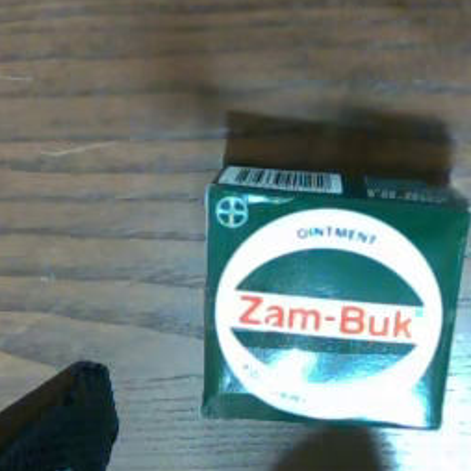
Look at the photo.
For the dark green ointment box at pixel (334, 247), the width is 5.8 cm.
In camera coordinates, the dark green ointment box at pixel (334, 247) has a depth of 14.0 cm.
